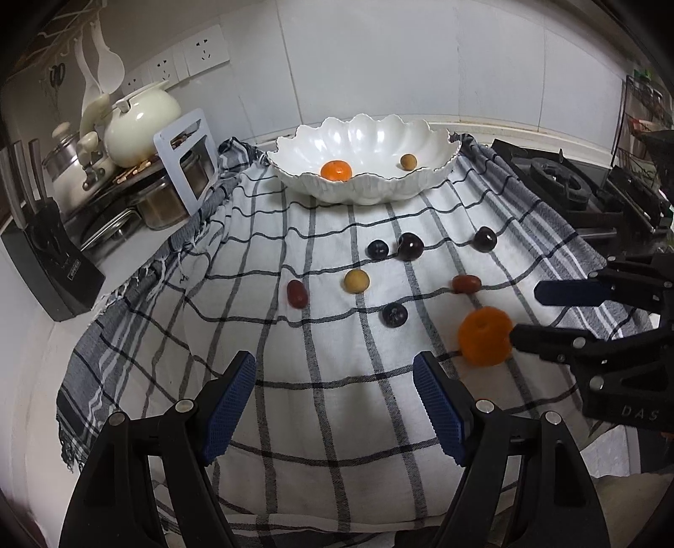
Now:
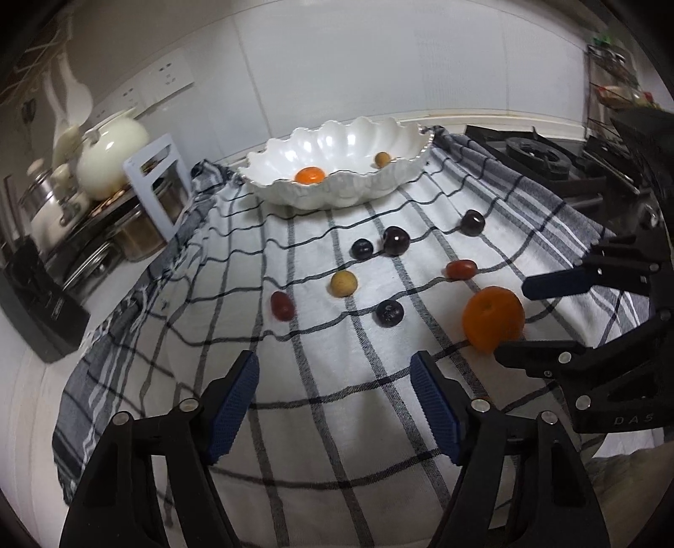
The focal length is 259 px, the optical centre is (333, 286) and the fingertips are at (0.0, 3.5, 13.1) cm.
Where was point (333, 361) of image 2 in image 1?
[337, 352]
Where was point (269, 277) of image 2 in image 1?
[288, 265]
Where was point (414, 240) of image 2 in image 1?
[427, 248]
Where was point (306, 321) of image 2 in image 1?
[317, 312]
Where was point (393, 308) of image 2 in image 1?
[398, 311]
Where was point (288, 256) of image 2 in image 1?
[307, 246]
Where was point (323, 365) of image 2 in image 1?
[328, 354]
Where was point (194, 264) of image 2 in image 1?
[215, 242]
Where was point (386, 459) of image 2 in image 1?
[372, 446]
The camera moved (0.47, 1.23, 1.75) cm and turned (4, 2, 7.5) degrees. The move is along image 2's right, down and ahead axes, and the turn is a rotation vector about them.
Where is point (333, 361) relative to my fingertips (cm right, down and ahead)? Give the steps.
In image 1: (337, 352)
Lens distortion: too large to triangulate
Depth ≈ 18.6 cm
Right of the camera ≈ 0.0 cm
Down from the camera ≈ 5.6 cm
Offset = (right, down, depth) - fingertips = (0.0, 5.6, 18.6) - (0.0, 3.5, 13.1) = (0.0, 2.1, 5.5) cm
Would closing now pinch that exact spot? no
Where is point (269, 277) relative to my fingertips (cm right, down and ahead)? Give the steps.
In image 1: (288, 265)
Lens distortion: small
Without the rotation = (288, 265) rotated by (-4, -2, -7.5) degrees = (278, 290)
Disparity in y = 290 - 277 = 13 px
Pixels from centre = 290 - 286 = 4 px
Depth = (focal length × move down - pixels from centre × move ahead) / disparity = (259 × 1.23 - 4 × 1.75) / 13 = (318.57 - 7) / 13 = 311.57 / 13 = 24.0 cm
Right of the camera ≈ -6.1 cm
Down from the camera ≈ -0.8 cm
Offset = (right, down, depth) - fingertips = (-6.1, -0.8, 24.0) - (0.0, 3.5, 13.1) = (-6.1, -4.3, 10.9) cm
Would closing now pinch that exact spot? no
